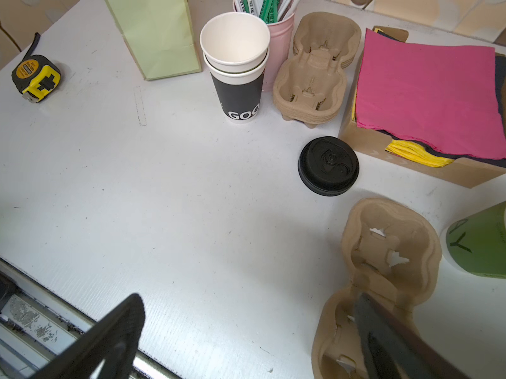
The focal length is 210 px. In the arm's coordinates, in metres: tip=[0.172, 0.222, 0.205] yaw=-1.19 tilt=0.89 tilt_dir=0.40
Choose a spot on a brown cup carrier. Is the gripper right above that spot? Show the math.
Brown cup carrier: pixel (310, 82)
Going straight down, the gripper lands at: (251, 293)
Gap right in the image ≈ 0.103 m
Gap up in the image ≈ 0.298 m
Image right, in the arm's axes = (cos(yaw), sin(yaw)) = (cos(-1.19), sin(-1.19)) = (0.372, -0.928)
Image up, in the arm's axes = (-sin(yaw), cos(yaw)) = (0.928, 0.372)
Move = gap right * image right + gap up * image up = 0.103 * (0.372, -0.928) + 0.298 * (0.928, 0.372) = (0.315, 0.015) m
New position = tip + move = (0.172, 0.222) + (0.315, 0.015) = (0.487, 0.237) m
Distance to move = sqrt(0.315^2 + 0.015^2) = 0.315 m
Lined up (within 0.02 m)? 0.315 >= 0.02, so no
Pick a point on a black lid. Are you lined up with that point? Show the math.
Black lid: pixel (327, 165)
Going straight down, the gripper lands at: (251, 293)
Gap right in the image ≈ 0.114 m
Gap up in the image ≈ 0.157 m
Image right, in the arm's axes = (cos(yaw), sin(yaw)) = (cos(-1.19), sin(-1.19)) = (0.372, -0.928)
Image up, in the arm's axes = (-sin(yaw), cos(yaw)) = (0.928, 0.372)
Move = gap right * image right + gap up * image up = 0.114 * (0.372, -0.928) + 0.157 * (0.928, 0.372) = (0.188, -0.047) m
New position = tip + move = (0.172, 0.222) + (0.188, -0.047) = (0.360, 0.175) m
Distance to move = sqrt(0.188^2 + (-0.047)^2) = 0.194 m
Lined up (within 0.02 m)? 0.194 >= 0.02, so no
